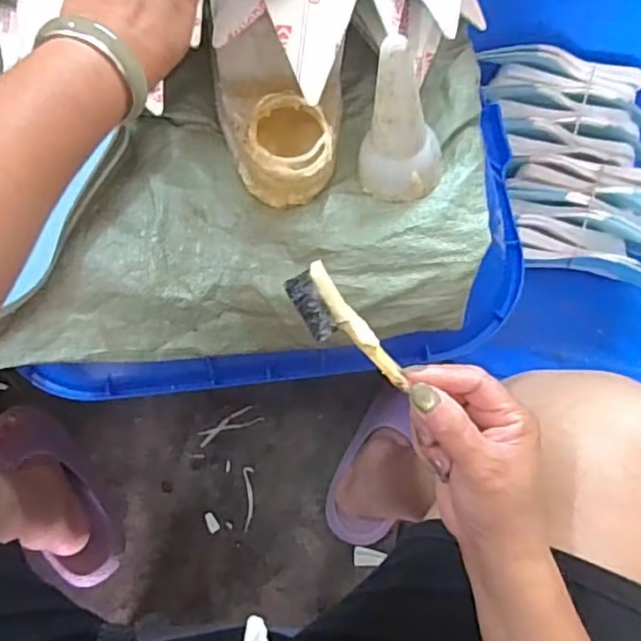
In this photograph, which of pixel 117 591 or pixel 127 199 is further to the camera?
pixel 117 591

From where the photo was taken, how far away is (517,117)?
94.0cm

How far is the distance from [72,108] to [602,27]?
912 mm

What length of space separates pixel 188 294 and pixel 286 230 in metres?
0.100

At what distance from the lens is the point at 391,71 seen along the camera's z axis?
431 mm

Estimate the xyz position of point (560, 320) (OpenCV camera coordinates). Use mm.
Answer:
(352, -2, 944)

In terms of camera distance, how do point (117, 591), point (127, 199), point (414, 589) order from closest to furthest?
point (414, 589) → point (127, 199) → point (117, 591)

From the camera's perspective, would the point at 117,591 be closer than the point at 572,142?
Yes

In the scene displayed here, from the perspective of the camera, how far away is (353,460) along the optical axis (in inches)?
33.72

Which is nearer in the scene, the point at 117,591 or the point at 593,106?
the point at 117,591

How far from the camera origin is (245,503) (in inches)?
34.31

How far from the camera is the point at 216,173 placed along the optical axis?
540 millimetres

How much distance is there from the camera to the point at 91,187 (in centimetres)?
49.8

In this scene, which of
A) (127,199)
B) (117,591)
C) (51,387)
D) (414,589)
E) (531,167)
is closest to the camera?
(414,589)

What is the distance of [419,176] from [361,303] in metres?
0.116

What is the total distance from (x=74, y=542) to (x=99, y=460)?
14.8 centimetres

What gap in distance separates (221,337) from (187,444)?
392mm

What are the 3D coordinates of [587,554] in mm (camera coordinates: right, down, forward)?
(174, 153, 425)

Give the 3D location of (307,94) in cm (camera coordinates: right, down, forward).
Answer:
(-1.0, -16.7, 45.1)

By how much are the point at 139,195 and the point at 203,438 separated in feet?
1.493

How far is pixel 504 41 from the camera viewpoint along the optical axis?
3.190ft

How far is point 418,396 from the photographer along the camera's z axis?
36.0cm

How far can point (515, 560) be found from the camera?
373 millimetres
